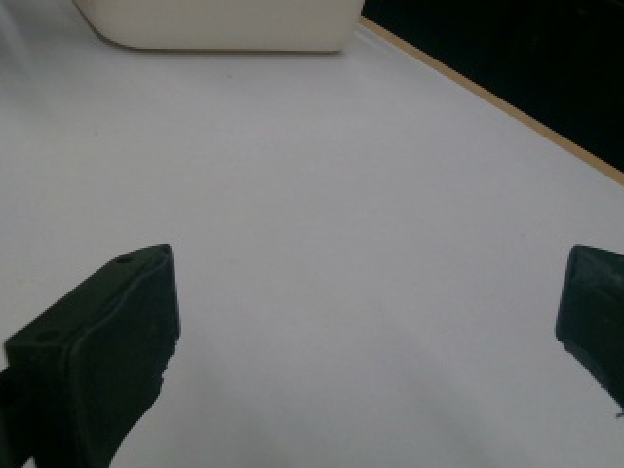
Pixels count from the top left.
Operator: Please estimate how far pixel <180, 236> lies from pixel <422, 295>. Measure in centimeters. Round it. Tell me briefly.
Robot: The straight-line distance between pixel <180, 236> and pixel <422, 295> is 12 cm.
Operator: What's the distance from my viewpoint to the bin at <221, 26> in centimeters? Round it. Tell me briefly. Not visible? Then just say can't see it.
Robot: The distance from the camera to the bin at <221, 26> is 34 cm.
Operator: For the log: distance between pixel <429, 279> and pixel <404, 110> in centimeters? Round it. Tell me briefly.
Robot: The distance from pixel <429, 279> to pixel <404, 110> is 20 cm.
